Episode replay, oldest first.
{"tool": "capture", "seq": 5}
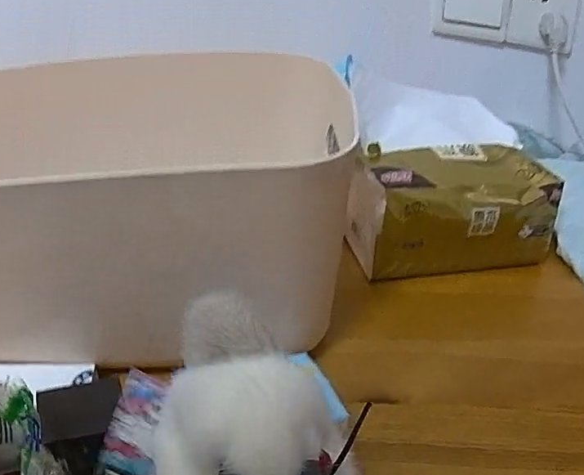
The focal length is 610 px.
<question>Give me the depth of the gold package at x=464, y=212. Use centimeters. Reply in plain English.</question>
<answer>Looks like 36.2 cm.</answer>
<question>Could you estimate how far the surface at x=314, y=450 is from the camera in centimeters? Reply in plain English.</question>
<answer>12.8 cm from the camera.</answer>
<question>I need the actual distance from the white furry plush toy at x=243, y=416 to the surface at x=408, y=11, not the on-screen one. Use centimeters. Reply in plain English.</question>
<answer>That's roughly 61.7 cm.</answer>
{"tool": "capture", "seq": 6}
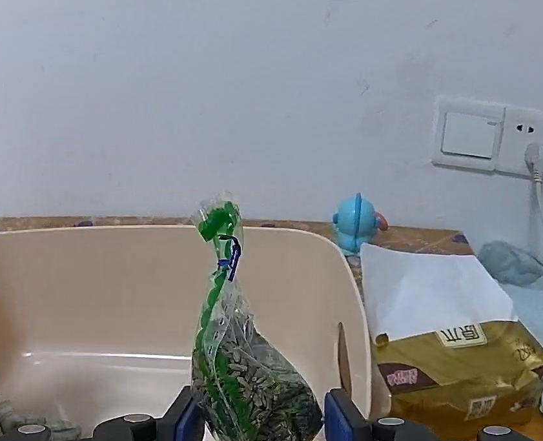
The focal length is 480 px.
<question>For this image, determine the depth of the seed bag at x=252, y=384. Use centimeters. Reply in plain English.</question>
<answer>Somewhere near 11.8 cm.</answer>
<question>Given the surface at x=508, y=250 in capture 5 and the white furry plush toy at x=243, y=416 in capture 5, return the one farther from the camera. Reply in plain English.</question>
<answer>The surface at x=508, y=250 in capture 5 sits farther back.</answer>
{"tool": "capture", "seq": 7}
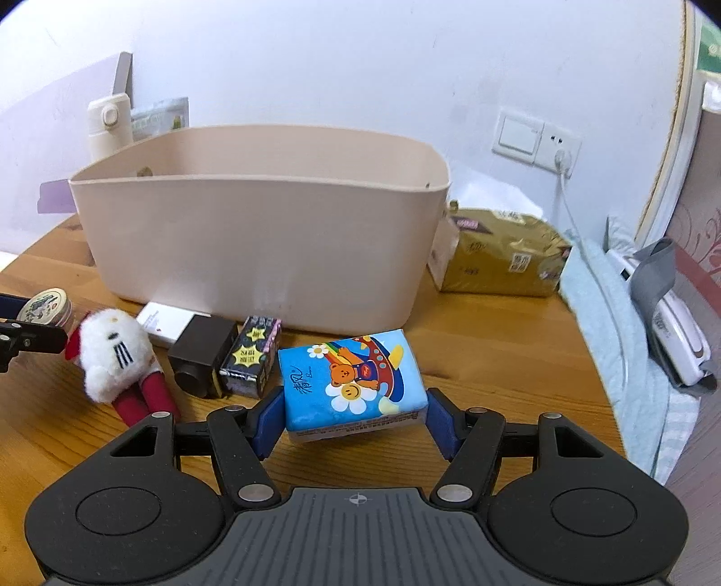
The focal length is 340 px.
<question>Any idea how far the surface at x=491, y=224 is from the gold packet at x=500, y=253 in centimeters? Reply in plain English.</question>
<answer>It's about 2.8 cm.</answer>
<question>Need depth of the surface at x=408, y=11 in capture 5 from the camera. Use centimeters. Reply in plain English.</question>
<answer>That's 64.8 cm.</answer>
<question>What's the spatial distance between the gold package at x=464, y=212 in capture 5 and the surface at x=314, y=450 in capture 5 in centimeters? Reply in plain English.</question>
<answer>About 26.2 cm.</answer>
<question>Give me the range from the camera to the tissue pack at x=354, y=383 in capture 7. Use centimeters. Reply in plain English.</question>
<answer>13.0 cm.</answer>
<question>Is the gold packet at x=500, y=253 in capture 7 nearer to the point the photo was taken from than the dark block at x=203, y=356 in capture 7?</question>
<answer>nope</answer>
